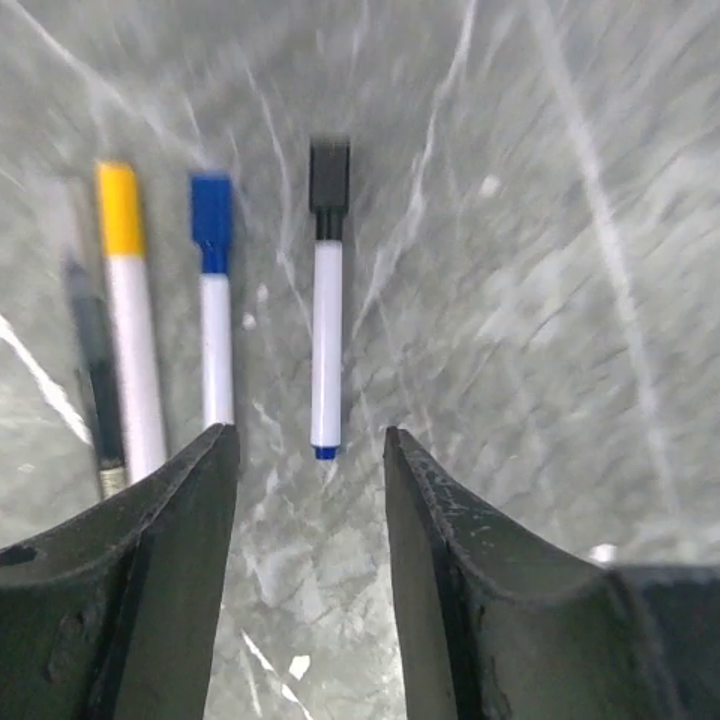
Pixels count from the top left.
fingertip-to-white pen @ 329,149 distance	10 cm.
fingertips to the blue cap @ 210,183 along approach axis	10 cm.
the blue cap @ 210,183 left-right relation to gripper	Left.
